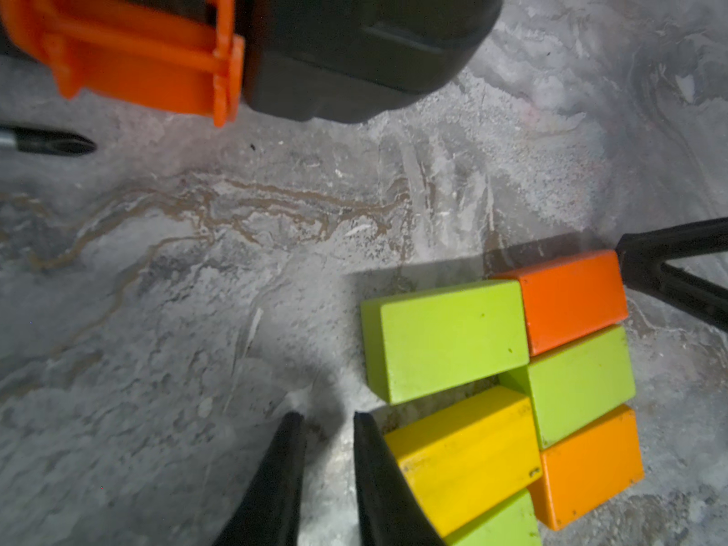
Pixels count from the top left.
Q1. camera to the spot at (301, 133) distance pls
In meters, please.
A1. Around 0.100m

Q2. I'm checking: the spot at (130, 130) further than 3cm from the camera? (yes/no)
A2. Yes

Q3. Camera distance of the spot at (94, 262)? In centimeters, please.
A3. Around 7.4cm

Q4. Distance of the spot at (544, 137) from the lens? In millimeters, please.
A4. Around 153mm

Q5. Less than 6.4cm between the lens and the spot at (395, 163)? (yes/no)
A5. No

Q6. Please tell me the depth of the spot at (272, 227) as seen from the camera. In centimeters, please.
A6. Around 9.5cm

